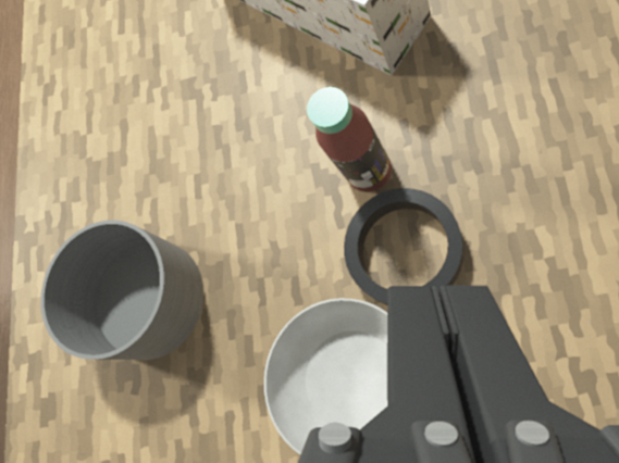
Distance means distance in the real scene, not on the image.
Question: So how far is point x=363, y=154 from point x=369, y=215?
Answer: 66 mm

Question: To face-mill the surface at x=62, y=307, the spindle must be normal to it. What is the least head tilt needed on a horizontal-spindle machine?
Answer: 2°

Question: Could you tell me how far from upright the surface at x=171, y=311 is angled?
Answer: 2°

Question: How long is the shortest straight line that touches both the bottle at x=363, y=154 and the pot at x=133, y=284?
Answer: 161 mm

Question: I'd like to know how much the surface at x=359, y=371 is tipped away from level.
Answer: 0°

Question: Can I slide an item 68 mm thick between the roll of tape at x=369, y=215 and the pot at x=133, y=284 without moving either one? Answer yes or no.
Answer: yes

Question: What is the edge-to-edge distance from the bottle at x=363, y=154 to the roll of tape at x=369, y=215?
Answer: 13 mm

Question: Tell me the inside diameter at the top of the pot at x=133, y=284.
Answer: 110 mm

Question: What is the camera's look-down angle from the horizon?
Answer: 68°

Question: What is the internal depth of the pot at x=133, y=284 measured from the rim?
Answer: 70 mm

